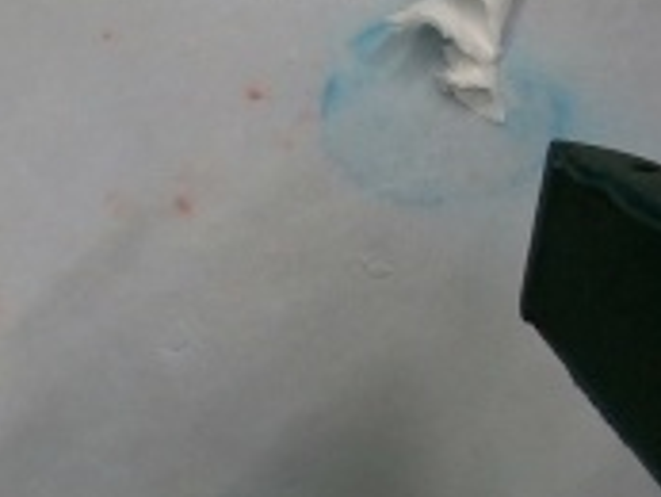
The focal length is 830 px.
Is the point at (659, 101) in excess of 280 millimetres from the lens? no
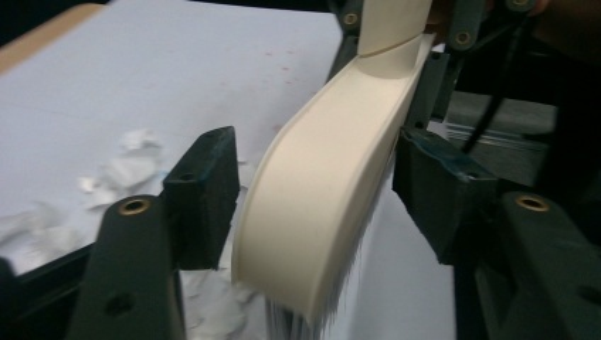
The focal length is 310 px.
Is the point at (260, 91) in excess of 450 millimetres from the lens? no
